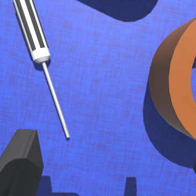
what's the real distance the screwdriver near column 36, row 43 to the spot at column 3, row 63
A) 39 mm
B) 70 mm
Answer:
A) 39 mm
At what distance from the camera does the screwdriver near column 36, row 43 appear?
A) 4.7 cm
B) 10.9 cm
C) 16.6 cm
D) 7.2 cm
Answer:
C) 16.6 cm
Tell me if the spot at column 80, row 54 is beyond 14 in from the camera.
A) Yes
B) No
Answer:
B) No
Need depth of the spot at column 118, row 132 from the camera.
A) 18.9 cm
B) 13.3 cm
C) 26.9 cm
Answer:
A) 18.9 cm
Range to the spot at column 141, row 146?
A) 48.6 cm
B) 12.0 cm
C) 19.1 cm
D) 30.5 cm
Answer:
C) 19.1 cm
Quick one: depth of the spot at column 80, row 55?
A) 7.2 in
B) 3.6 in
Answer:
A) 7.2 in
